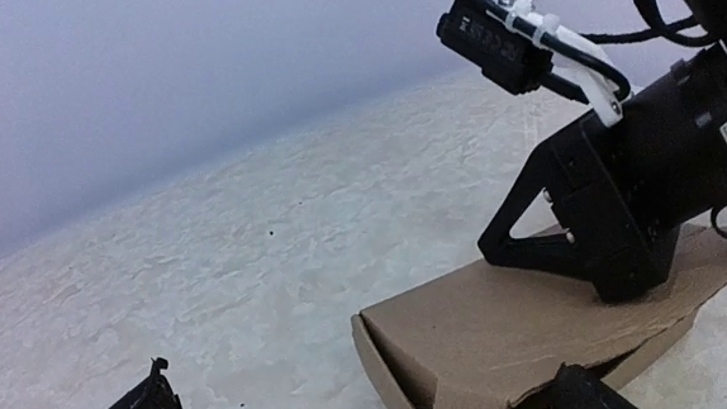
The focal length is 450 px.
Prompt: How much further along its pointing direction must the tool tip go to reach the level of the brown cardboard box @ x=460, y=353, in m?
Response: 0.050 m

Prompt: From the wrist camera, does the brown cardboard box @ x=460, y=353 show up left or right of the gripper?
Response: right

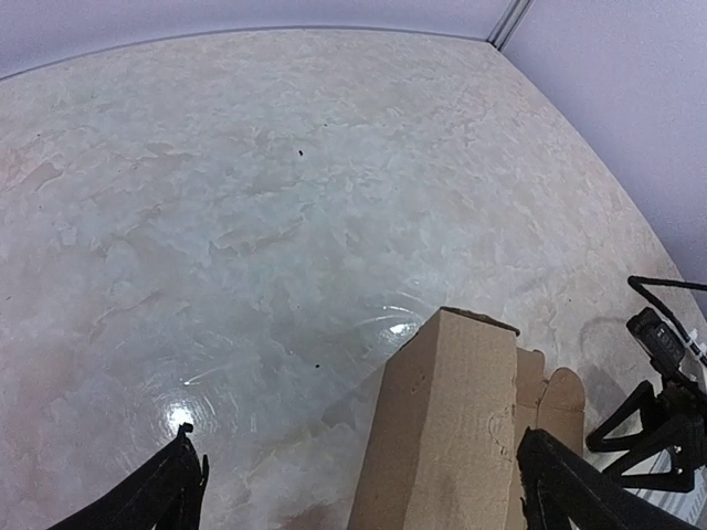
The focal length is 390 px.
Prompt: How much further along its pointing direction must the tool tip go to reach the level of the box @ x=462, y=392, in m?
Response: 0.069 m

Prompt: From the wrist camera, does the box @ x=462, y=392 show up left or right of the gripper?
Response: right

